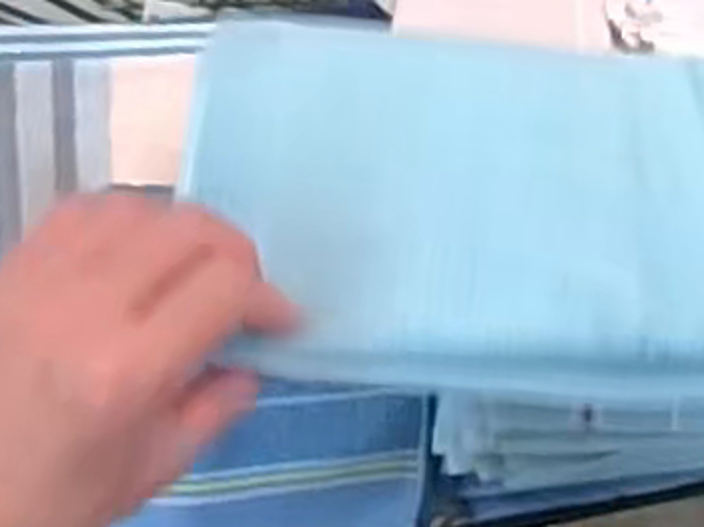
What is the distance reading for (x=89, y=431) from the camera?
430 millimetres

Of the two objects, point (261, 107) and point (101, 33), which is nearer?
point (261, 107)

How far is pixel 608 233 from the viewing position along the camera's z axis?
0.500 m

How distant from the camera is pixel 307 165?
0.530 metres

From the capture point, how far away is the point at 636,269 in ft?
1.596

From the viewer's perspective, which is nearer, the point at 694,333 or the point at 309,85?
the point at 694,333

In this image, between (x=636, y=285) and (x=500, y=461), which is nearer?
(x=636, y=285)

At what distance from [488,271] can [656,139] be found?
9.0 cm

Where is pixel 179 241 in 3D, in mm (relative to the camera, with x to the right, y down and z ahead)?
(-54, -7, 449)

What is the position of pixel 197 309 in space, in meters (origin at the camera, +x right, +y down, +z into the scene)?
(-0.048, 0.014, 0.443)

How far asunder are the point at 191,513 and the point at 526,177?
261 mm

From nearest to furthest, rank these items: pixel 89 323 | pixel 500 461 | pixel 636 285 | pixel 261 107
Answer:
pixel 89 323, pixel 636 285, pixel 261 107, pixel 500 461

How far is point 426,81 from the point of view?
1.811 feet

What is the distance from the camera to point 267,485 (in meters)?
0.687

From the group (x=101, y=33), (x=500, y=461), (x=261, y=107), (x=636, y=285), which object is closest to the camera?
(x=636, y=285)

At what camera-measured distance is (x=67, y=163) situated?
2.481 ft

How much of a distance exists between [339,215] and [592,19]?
0.287 m

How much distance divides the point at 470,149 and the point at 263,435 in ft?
0.698

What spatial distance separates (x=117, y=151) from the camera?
76.3 cm

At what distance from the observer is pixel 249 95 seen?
0.542m

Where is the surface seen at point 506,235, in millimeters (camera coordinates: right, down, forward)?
(56, -10, 505)

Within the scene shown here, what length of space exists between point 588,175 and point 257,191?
12.3cm

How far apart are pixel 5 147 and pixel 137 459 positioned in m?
0.334
